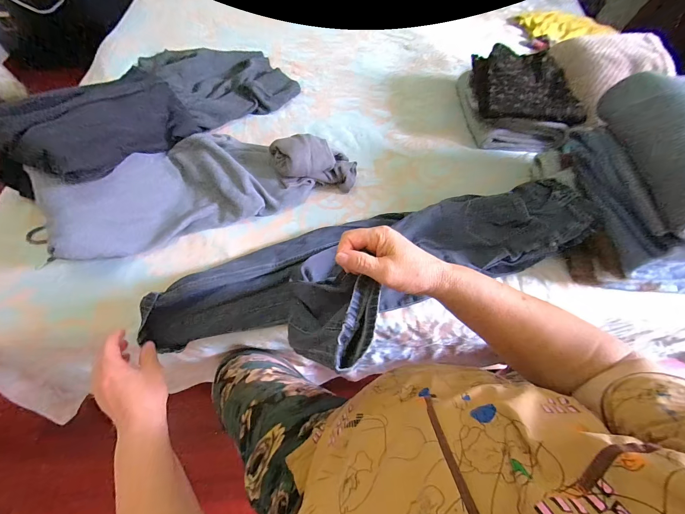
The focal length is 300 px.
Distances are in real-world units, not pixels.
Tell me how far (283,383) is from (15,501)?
143.8 centimetres

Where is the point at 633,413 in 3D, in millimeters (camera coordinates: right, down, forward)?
(226, 122, 233)

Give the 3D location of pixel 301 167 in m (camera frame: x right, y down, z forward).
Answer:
(-0.087, -0.190, 0.640)

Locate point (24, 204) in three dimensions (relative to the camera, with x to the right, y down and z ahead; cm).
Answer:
(-68.5, -11.4, 64.7)

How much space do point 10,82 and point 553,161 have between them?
2281 mm

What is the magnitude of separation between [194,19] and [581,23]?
4.847 ft

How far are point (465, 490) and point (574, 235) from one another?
592 millimetres

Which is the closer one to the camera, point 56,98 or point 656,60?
point 56,98

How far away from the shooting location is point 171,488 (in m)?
0.346

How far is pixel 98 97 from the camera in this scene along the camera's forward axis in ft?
1.996

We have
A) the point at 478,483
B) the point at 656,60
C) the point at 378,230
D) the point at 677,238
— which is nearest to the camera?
the point at 478,483

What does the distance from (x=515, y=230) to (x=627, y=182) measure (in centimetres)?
20.0

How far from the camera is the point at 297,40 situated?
1061 mm

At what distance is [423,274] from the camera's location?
0.324m

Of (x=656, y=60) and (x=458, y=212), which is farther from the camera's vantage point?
(x=656, y=60)

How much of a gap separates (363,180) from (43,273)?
2.205 ft

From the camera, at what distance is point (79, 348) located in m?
0.588

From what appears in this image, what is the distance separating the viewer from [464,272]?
0.338 metres

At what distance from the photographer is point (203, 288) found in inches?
21.54

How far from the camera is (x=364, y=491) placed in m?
0.247

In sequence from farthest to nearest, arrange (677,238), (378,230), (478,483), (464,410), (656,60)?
(656,60), (677,238), (378,230), (464,410), (478,483)

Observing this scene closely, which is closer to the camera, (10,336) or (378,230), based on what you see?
(378,230)

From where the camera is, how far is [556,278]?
2.096 feet
